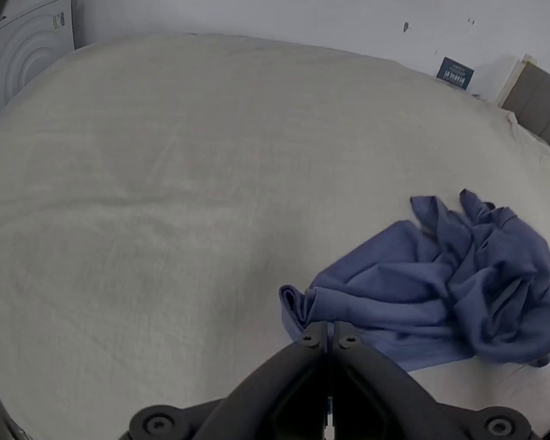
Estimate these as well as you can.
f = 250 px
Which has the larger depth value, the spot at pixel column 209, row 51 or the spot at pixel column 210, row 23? The spot at pixel column 210, row 23.
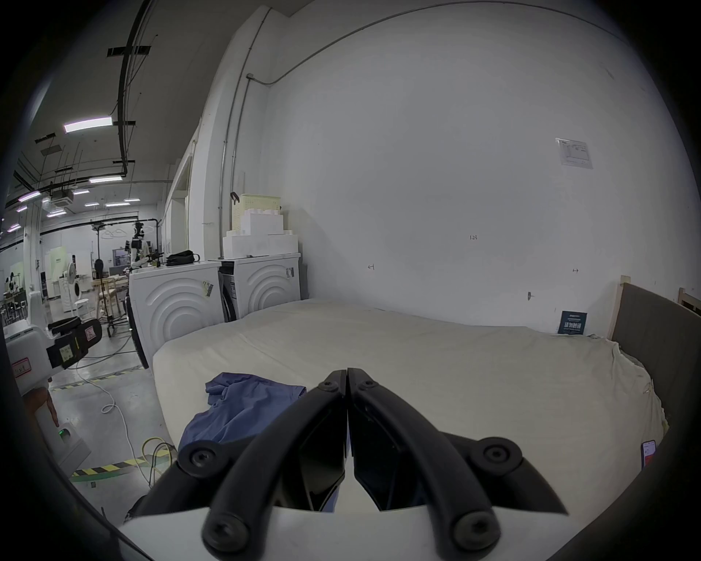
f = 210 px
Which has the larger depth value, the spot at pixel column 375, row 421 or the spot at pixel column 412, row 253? The spot at pixel column 412, row 253.
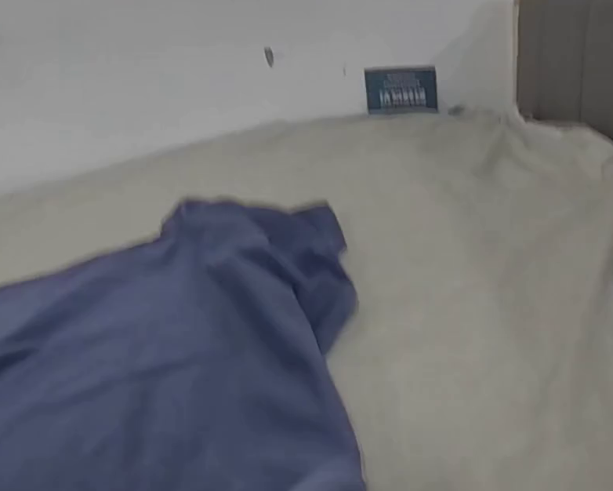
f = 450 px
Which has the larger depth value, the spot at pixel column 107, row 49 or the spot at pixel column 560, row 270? The spot at pixel column 107, row 49.
